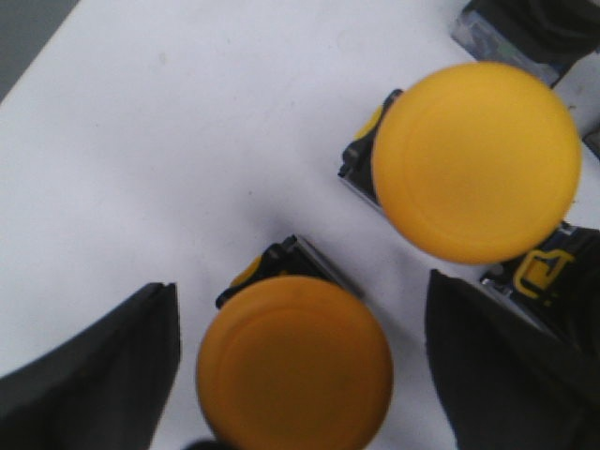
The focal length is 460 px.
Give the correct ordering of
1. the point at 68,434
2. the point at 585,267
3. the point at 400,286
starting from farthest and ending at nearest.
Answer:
1. the point at 400,286
2. the point at 585,267
3. the point at 68,434

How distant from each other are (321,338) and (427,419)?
100 mm

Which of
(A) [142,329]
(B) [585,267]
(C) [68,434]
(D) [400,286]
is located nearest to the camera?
(C) [68,434]

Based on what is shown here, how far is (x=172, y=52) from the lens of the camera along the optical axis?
16.4 centimetres

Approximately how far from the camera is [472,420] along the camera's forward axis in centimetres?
9.7

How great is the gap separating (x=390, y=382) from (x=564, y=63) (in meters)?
0.107

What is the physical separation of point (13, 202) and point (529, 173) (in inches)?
6.53

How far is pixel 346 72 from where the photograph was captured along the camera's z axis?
16.3 cm

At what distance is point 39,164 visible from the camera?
6.52 inches

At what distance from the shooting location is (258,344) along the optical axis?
0.287 feet

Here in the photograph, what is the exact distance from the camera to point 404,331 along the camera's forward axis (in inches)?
6.42

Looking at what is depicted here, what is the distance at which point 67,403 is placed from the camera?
68 mm

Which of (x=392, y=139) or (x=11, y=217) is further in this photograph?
(x=11, y=217)

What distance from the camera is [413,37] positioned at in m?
0.162

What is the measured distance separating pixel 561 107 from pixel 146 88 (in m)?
0.132

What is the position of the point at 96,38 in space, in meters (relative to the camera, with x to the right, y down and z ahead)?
(-0.073, -0.059, 0.165)

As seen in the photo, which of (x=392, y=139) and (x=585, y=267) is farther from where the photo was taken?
(x=585, y=267)

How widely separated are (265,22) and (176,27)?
0.032 m

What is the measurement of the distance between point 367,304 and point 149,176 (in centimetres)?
9.0

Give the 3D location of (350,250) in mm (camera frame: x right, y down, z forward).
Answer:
(18, 17, 163)

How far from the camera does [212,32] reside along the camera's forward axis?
0.164 meters

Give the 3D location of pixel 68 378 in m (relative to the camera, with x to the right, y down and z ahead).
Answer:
(-0.035, 0.026, 0.070)

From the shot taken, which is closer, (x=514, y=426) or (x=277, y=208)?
(x=514, y=426)
